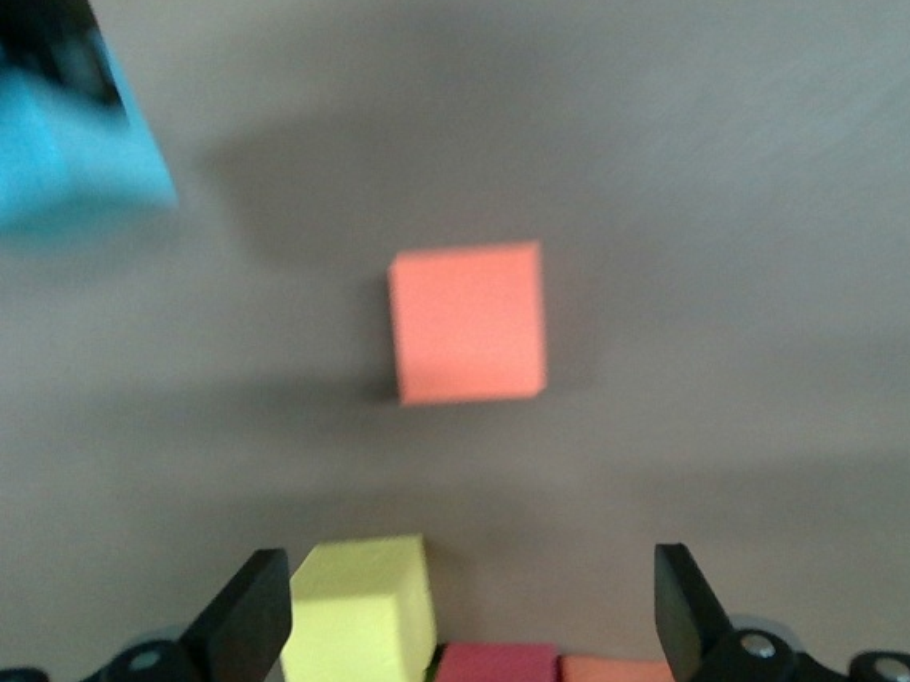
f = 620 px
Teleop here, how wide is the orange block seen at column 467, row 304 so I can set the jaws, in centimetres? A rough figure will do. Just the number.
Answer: 6
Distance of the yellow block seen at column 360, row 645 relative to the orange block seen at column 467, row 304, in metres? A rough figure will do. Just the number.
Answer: 0.16
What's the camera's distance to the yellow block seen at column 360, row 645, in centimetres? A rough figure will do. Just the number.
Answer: 28
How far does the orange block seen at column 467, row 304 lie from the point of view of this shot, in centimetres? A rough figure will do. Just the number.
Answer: 26
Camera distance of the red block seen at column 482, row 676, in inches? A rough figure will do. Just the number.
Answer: 12
